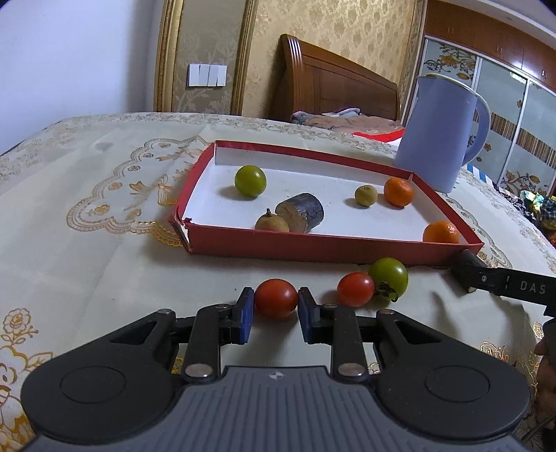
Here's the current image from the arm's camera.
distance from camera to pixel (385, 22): 1.59 meters
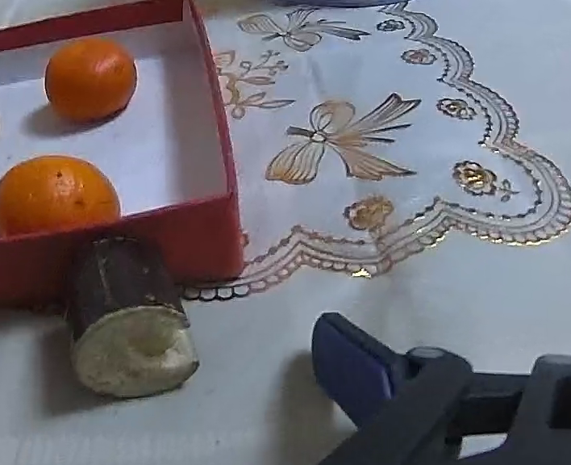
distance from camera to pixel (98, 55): 0.26 meters
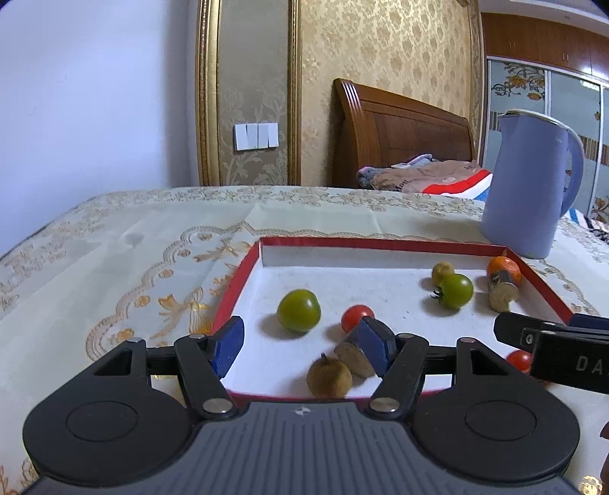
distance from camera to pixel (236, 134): 0.88 meters
